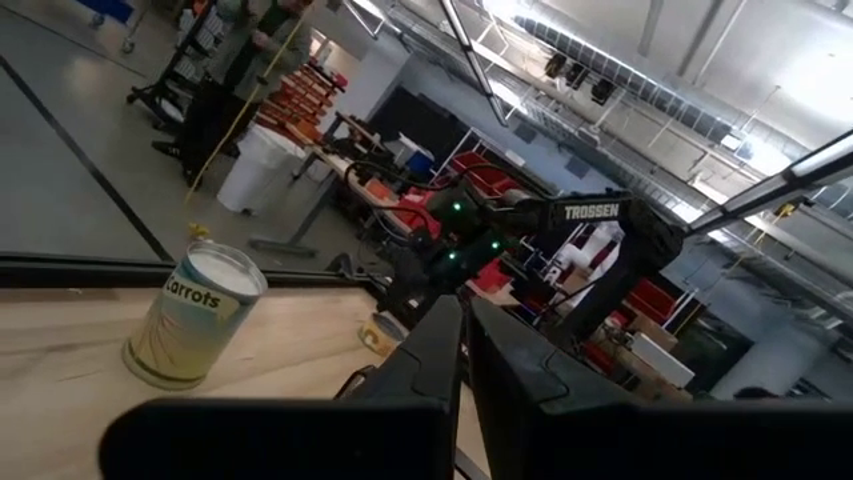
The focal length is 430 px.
Q1. Looking at this photo, what's the depth of the can? Measure in inches. No need to be exact. Format: JSON
A1. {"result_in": 13}

Q2. So how long's the can? Measure in inches. No need to be exact. Format: JSON
A2. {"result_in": 5}

Q3. For the can, is its width over 1 inch? Format: JSON
A3. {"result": true}

